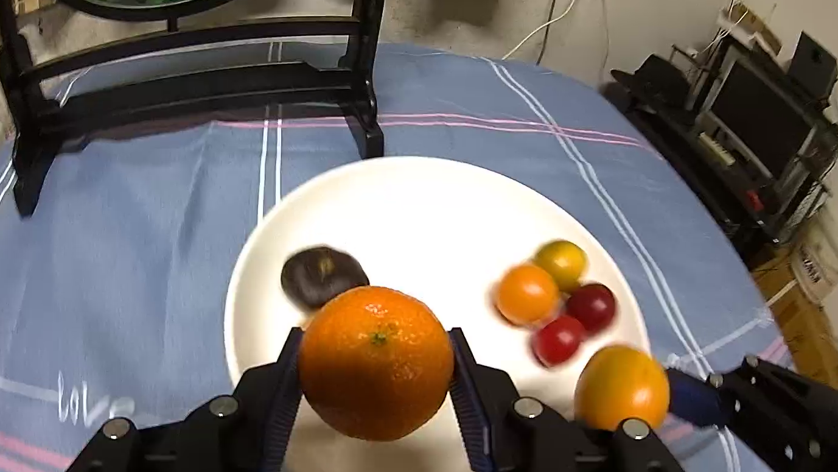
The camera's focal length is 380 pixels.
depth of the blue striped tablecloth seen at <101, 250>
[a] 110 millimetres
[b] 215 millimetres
b
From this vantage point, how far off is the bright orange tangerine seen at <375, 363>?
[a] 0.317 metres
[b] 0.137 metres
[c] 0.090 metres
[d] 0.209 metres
c
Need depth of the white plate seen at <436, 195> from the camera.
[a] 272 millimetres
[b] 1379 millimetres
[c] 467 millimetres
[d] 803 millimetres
a
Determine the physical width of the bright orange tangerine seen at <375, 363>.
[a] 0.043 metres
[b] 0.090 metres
a
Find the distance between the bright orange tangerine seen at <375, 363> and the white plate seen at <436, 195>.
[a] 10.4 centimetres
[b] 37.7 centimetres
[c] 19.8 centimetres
c
